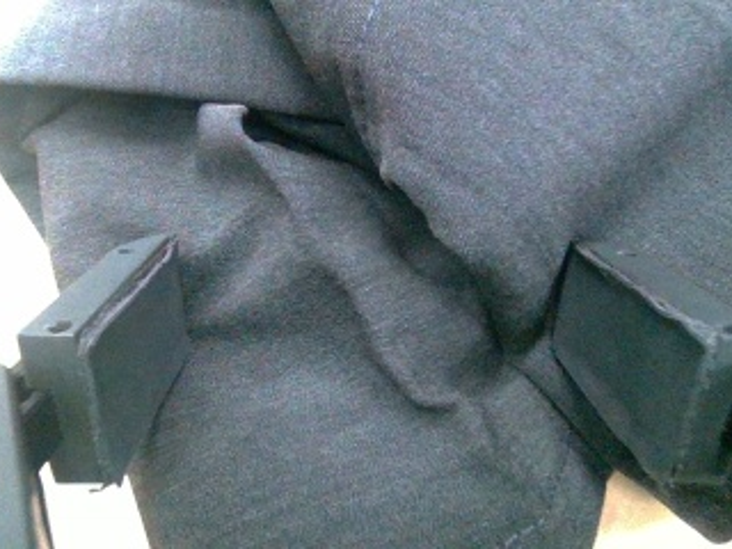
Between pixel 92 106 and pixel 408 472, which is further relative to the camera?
pixel 92 106

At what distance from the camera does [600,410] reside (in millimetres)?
91

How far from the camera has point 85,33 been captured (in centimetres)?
11.0

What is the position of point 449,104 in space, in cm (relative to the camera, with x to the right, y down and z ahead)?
(1.6, -3.3, 9.7)

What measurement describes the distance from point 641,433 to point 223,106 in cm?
10.3

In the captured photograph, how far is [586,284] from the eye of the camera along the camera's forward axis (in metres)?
0.09

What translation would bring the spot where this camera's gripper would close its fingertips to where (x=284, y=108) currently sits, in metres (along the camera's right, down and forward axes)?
(-0.017, -0.032, 0.002)

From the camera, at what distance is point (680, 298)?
77mm

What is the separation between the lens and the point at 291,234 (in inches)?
3.98

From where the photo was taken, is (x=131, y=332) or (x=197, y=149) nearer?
(x=131, y=332)

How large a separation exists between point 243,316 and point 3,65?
0.08m

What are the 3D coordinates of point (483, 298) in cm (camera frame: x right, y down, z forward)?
(2.3, 0.5, 10.0)

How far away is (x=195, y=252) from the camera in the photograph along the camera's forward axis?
0.326 feet

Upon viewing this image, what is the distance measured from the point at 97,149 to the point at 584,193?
106mm

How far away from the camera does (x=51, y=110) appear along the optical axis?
0.12 metres

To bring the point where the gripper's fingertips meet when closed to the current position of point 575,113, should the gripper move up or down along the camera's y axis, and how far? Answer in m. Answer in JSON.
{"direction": "up", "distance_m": 0.027}

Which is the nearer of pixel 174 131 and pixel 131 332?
pixel 131 332

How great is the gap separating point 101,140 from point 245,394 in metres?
0.07

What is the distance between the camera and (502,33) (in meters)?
0.10

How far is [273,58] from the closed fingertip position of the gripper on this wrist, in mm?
49

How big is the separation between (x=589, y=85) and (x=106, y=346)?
0.10 m

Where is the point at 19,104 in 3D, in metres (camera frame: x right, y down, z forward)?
(-0.084, -0.041, 0.114)

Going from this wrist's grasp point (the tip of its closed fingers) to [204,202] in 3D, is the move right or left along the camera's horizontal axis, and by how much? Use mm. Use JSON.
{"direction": "left", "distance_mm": 33}

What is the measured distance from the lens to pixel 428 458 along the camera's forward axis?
9.1 centimetres

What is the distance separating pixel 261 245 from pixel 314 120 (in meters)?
0.03
